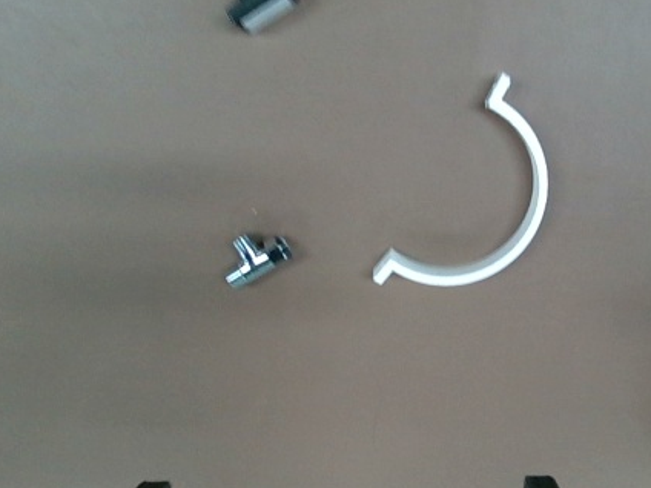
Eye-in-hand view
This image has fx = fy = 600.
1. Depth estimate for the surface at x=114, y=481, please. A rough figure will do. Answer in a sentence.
That's 61cm.
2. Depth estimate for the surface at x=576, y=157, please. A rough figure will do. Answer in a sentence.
That's 47cm.
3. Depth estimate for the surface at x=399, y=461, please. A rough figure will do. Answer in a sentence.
That's 57cm.
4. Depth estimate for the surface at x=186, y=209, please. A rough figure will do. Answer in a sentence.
That's 52cm.
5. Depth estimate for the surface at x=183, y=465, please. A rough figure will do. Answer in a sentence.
That's 59cm.
